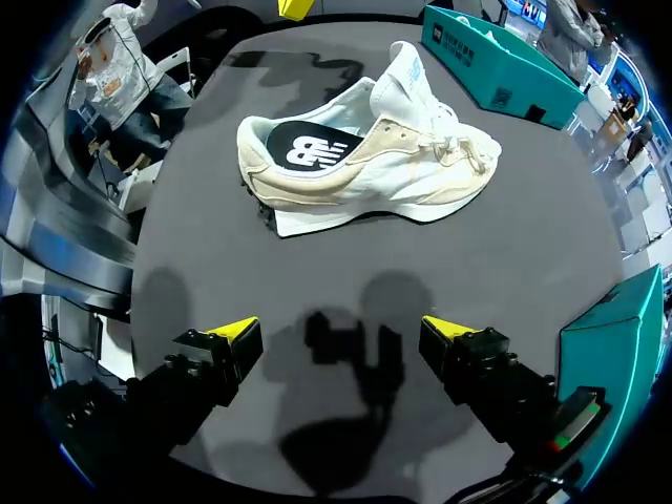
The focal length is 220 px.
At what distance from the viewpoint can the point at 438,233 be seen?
0.228 metres

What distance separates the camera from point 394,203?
8.27 inches

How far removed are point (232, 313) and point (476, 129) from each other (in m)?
0.347

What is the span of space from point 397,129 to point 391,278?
0.455ft

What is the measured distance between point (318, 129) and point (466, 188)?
162 millimetres

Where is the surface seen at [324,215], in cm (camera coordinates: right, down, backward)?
(-1.6, -2.6, -21.9)

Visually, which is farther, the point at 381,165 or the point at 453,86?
the point at 453,86

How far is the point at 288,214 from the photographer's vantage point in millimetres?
214

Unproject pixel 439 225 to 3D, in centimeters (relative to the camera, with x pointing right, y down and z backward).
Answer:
(11.0, -1.8, -23.2)

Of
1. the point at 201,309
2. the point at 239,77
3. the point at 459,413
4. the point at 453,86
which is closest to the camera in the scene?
the point at 459,413

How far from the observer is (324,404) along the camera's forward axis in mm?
175

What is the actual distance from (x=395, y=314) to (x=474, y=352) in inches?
5.74

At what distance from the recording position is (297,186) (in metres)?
0.168

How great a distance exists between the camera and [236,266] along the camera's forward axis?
9.05 inches

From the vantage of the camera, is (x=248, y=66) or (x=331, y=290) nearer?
(x=331, y=290)

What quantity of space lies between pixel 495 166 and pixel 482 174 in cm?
3.1

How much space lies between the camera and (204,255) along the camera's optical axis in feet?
0.777

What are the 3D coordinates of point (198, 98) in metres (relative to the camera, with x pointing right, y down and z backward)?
(-0.351, -0.355, -0.382)

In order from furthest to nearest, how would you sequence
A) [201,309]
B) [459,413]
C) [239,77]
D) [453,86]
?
[239,77], [453,86], [201,309], [459,413]

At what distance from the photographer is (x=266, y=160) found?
6.05 inches

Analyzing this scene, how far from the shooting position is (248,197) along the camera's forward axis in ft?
0.852

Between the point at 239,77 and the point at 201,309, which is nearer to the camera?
the point at 201,309

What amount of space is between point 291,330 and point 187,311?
13.7 centimetres
